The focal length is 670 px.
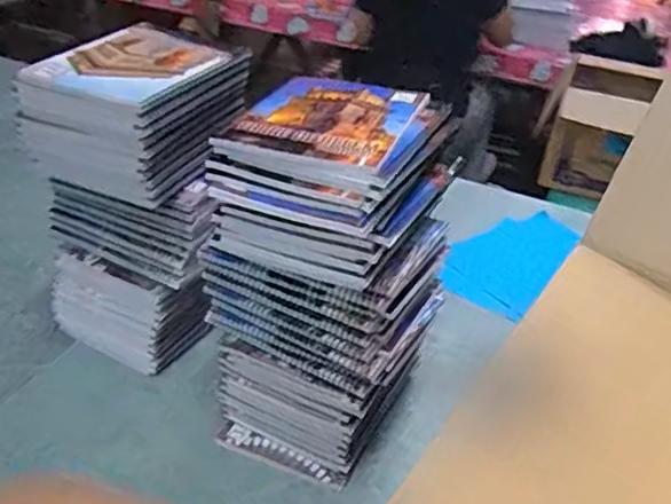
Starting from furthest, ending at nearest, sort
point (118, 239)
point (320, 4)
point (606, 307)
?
point (320, 4) → point (118, 239) → point (606, 307)

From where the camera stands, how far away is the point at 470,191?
117.3 centimetres

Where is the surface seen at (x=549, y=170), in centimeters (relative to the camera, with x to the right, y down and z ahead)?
(63.8, -24.4, 201.4)

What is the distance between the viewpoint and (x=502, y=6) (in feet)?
7.117

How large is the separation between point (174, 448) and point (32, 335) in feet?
0.945

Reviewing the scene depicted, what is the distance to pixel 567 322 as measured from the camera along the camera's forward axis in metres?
0.466

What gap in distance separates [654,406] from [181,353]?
0.566 metres

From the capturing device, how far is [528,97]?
2.365 m

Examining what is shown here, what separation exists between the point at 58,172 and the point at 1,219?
313mm

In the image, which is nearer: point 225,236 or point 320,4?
point 225,236

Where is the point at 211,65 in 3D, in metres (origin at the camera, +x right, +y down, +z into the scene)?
(-0.136, -0.204, 0.741)

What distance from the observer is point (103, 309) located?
0.829m

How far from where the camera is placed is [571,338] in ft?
1.489

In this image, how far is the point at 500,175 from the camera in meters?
2.455

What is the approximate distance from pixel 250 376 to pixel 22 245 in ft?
1.739

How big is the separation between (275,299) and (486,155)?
192.6 cm

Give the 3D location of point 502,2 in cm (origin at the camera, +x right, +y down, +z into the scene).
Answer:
(53.4, -79.8, 216.0)

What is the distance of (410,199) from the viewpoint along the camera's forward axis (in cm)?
62.6

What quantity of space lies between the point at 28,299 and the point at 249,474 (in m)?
0.432

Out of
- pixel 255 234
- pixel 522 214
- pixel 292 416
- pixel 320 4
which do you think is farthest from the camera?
pixel 320 4

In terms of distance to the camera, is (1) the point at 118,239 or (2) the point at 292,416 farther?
(1) the point at 118,239

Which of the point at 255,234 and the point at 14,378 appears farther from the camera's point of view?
the point at 14,378

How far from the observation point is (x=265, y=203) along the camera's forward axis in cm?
59.9
